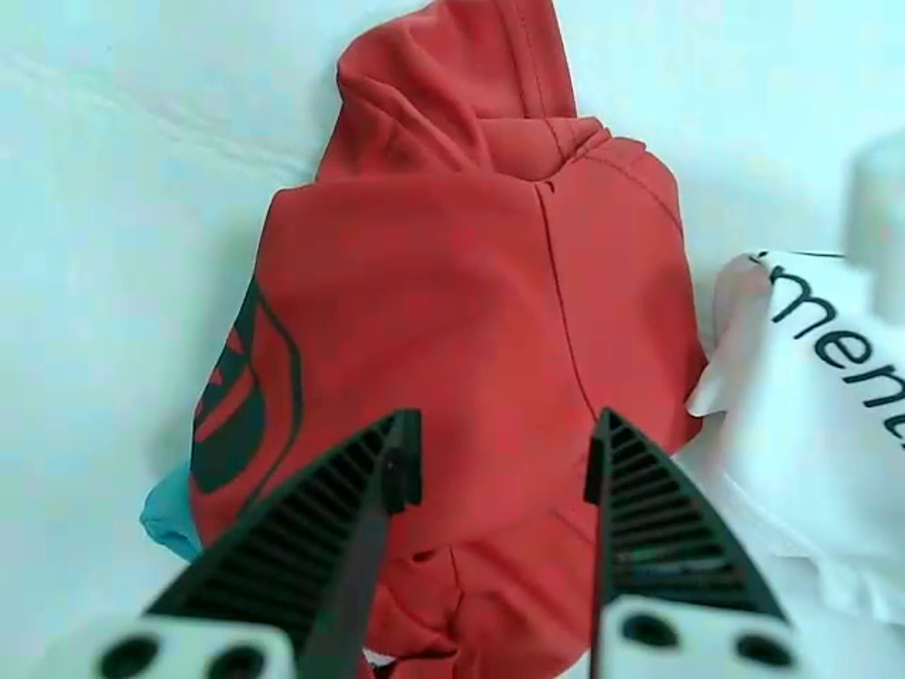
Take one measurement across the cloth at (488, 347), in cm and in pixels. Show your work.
True size: about 15.3 cm
Edge pixels: (262, 239), (683, 441)
Size in pixels = sqrt((683 - 262)^2 + (441 - 239)^2) = 467 px
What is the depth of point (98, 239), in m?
0.264
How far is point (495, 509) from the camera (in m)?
0.168
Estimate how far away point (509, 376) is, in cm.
17.2
